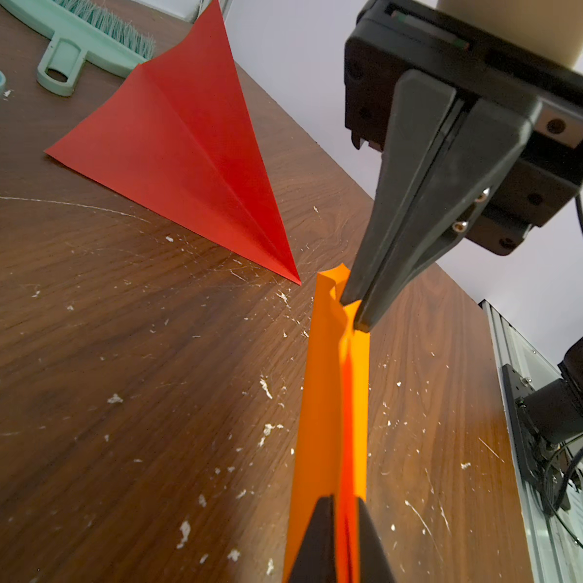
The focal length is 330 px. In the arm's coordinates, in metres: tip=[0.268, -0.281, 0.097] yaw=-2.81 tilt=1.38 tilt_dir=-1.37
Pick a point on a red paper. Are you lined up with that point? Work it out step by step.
Red paper: pixel (165, 144)
Spot straight below the gripper: (336, 502)
Offset right in the image ≈ -0.135 m
Offset up in the image ≈ 0.269 m
Image right, in the arm's axes = (cos(yaw), sin(yaw)) = (cos(-2.81), sin(-2.81)) = (-0.946, -0.326)
Image up, in the arm's axes = (-sin(yaw), cos(yaw)) = (0.326, -0.946)
Move = offset right * image right + offset up * image up = -0.135 * (-0.946, -0.326) + 0.269 * (0.326, -0.946) = (0.215, -0.210) m
New position = tip + move = (0.268, -0.281) + (0.215, -0.210) = (0.483, -0.491) m
Length of the move = sqrt(0.215^2 + (-0.210)^2) = 0.301 m
Lined up (within 0.02 m)? 0.301 >= 0.02, so no
